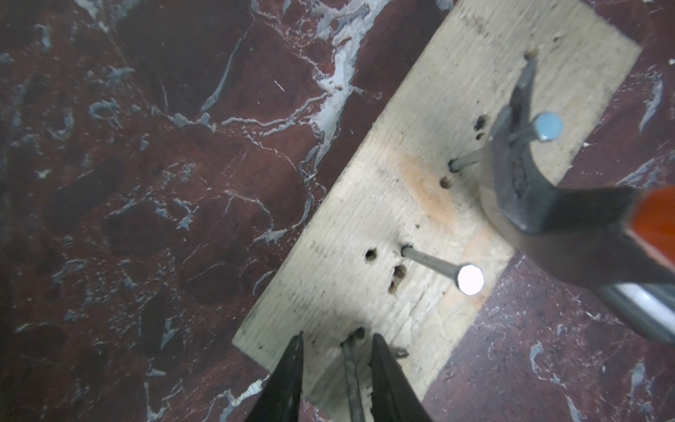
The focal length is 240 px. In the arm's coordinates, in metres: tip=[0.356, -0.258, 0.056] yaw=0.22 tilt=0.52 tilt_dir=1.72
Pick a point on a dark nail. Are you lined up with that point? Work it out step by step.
Dark nail: pixel (352, 368)
Where the gripper would land: (336, 339)
Gap right in the picture ≈ 0.005 m
Gap up in the picture ≈ -0.004 m
Picture right, in the arm's axes = (cos(yaw), sin(yaw)) = (cos(0.22), sin(0.22)) = (0.976, 0.218)
Picture up, in the arm's axes = (-sin(yaw), cos(yaw)) = (-0.218, 0.976)
Move = gap right × picture right + gap up × picture up = 0.005 × (0.976, 0.218) + (-0.004) × (-0.218, 0.976) = (0.006, -0.003) m
New position = tip + move = (0.356, -0.258) + (0.006, -0.003) = (0.362, -0.261) m
Length of the move = √(0.006² + (-0.003)²) = 0.007 m
Lined up (within 0.02 m)? 0.007 < 0.02, so yes
